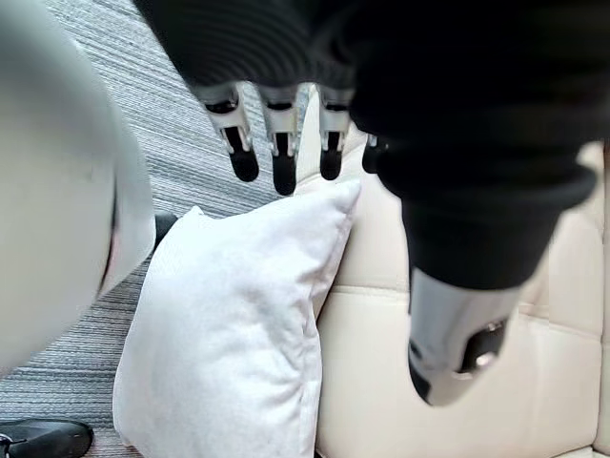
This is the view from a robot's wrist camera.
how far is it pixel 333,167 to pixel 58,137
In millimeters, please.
134 millimetres
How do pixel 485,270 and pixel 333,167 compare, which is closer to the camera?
pixel 485,270
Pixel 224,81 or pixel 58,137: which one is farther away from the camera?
pixel 58,137
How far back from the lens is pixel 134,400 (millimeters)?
384 millimetres
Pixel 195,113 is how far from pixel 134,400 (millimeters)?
539 millimetres
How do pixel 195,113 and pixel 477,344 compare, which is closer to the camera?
pixel 477,344
